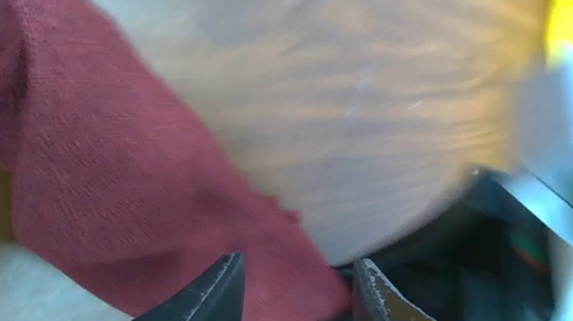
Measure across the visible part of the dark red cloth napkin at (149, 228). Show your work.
Actual span: about 7.0 cm
Edges: (85, 287), (226, 159)
Span in pixels = sqrt((226 - 85)^2 + (287 - 159)^2) = 190 px
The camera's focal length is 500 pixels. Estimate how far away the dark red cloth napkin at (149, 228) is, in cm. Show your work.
Distance from the camera = focal length * actual span / span in pixels = 500 * 7.0 / 190 = 18.4 cm
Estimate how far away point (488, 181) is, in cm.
17.6
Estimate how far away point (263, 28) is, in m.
0.22
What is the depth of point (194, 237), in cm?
19.3
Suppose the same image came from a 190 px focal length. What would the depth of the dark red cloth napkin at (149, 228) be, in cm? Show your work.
Distance from the camera = focal length * actual span / span in pixels = 190 * 7.0 / 190 = 7.0 cm
